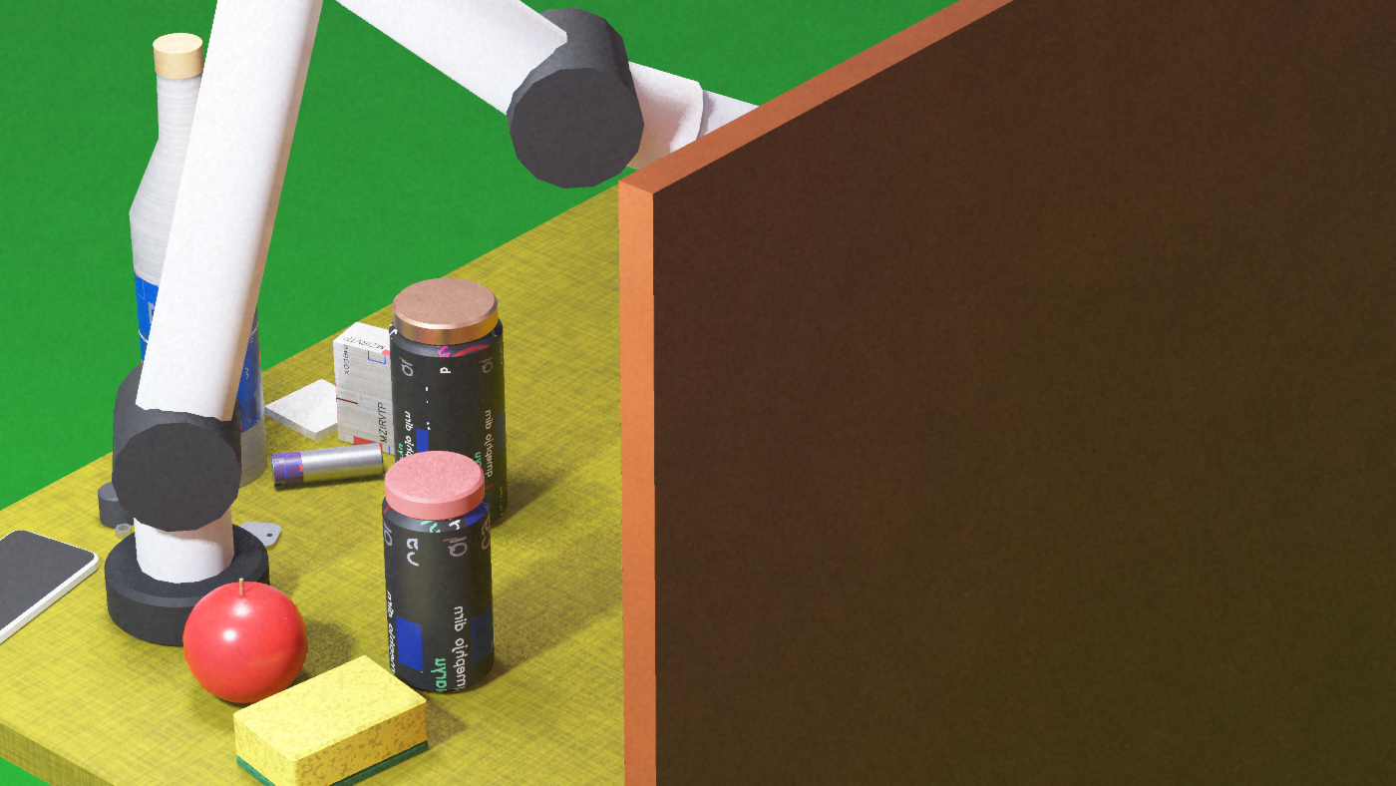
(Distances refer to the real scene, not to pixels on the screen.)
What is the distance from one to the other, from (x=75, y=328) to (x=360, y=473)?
63.31 inches

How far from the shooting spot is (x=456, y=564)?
2180 millimetres

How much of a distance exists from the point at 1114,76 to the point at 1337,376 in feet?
1.305

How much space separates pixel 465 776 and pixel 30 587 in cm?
33.4

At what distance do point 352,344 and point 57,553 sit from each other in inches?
9.37

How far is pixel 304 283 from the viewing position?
13.328 ft

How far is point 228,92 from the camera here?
2116 mm

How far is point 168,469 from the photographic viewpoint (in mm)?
2214

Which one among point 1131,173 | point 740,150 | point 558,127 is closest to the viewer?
point 740,150

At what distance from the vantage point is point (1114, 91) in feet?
6.379

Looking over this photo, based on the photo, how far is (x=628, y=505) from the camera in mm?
1749

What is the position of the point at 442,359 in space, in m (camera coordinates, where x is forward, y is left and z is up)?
(2.310, 0.157, 0.021)

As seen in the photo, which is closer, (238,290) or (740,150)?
(740,150)

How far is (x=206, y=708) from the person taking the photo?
2.214 metres

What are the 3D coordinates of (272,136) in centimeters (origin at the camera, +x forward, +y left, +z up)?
(213.3, 24.1, 14.6)

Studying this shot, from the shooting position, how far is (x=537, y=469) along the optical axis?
2.452 metres

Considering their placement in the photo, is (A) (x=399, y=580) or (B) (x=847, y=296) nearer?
(B) (x=847, y=296)
